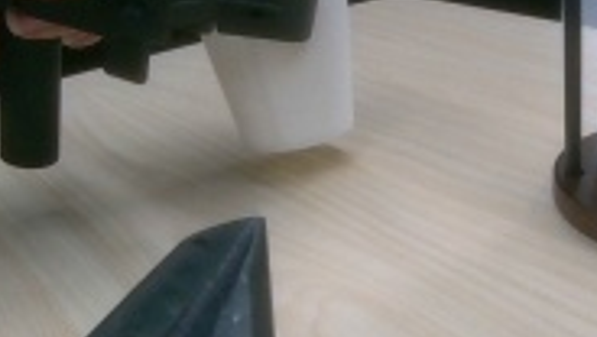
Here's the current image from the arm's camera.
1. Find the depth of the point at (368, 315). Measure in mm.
Roughly 234 millimeters.
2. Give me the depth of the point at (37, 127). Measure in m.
0.327 meters or so.
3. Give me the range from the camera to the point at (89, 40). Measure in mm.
Its depth is about 311 millimeters.
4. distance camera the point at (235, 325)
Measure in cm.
It's 8.4 centimeters away.
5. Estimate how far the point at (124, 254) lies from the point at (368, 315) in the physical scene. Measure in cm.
Around 11.4 centimeters, point to point.
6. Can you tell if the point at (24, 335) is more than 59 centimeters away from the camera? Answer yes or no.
No.
